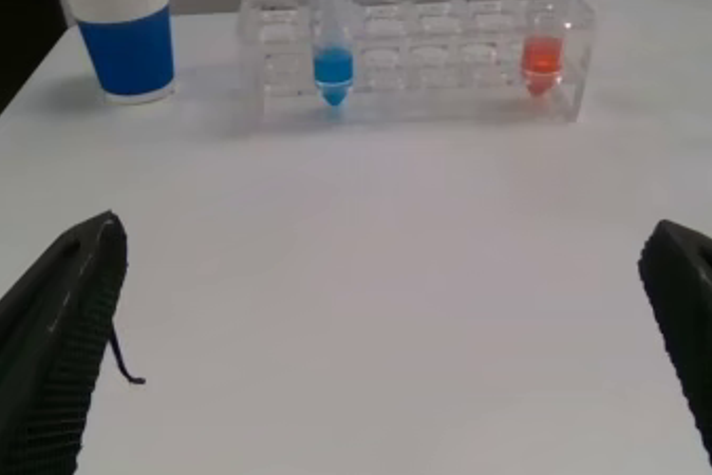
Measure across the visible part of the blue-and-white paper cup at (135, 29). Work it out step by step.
Actual size ≈ 6.4 cm
Opposite edges: (81, 33), (170, 28)
Size in the image = √((170 - 81)² + (33 - 28)²) = 89 px
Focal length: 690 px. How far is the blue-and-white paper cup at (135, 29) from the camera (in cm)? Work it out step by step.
Depth = focal length × actual size / size in the image = 690 × 6.4 / 89 = 49.6 cm
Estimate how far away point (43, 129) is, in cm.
51.7
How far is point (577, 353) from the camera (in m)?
0.32
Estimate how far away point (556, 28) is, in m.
0.46
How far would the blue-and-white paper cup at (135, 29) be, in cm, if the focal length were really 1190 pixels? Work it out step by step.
Depth = focal length × actual size / size in the image = 1190 × 6.4 / 89 = 85.6 cm
